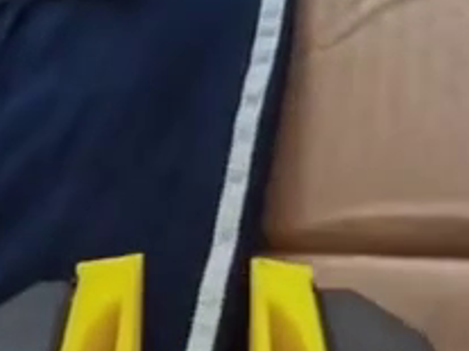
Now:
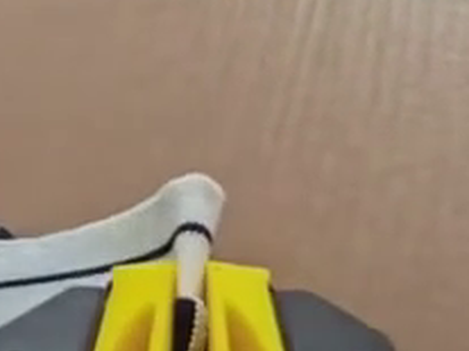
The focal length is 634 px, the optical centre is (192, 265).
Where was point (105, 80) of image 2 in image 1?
out of view
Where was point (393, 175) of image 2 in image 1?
out of view
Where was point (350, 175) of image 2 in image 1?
out of view
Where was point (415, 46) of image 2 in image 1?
out of view
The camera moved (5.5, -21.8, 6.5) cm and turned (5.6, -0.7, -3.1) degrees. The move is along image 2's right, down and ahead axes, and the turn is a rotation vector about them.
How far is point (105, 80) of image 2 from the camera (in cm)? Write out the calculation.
Match in image 1: out of view, so can't triangulate
Depth by eye ~ 45.4 cm
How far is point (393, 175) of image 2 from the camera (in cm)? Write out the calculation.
Match in image 1: out of view, so can't triangulate
Depth by eye ~ 27.8 cm
